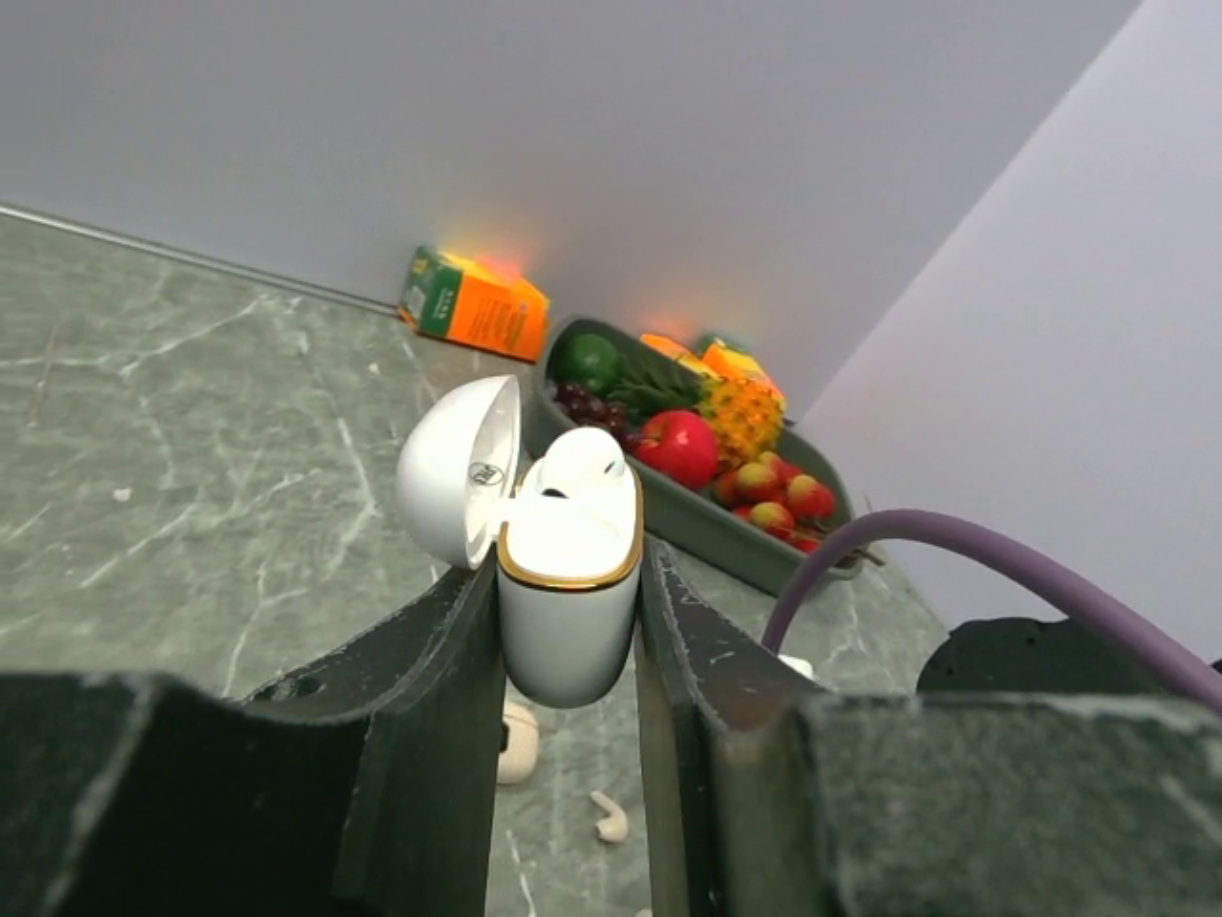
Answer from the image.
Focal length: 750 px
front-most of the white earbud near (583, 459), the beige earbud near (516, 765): The white earbud
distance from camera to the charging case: 5 inches
